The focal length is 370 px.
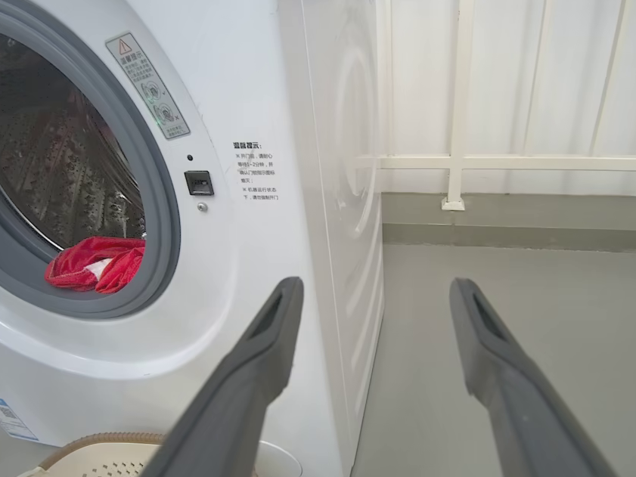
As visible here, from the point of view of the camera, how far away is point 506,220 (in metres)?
1.10

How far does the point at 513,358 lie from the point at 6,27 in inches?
16.75

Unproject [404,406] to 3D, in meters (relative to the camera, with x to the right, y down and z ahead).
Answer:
(0.154, 0.304, 0.641)

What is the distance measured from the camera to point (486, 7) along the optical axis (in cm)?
106.3

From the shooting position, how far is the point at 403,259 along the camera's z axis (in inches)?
43.63

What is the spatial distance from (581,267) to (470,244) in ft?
1.04

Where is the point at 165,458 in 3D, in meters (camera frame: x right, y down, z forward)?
(-0.025, 0.036, 0.062)

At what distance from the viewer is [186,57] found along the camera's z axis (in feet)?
0.90

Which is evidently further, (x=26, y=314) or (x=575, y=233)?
(x=575, y=233)

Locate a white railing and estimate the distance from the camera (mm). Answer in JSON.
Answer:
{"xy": [599, 162], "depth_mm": 1042}

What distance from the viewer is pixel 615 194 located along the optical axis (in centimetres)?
116.8

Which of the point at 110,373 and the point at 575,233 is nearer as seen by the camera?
the point at 110,373

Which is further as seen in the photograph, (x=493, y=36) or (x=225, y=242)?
(x=493, y=36)

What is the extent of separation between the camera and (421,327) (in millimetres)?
823

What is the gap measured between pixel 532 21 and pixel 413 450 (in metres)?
1.19

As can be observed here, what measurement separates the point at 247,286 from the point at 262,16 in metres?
0.22

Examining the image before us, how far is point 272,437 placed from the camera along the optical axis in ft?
1.53

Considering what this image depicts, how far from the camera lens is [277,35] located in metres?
0.25
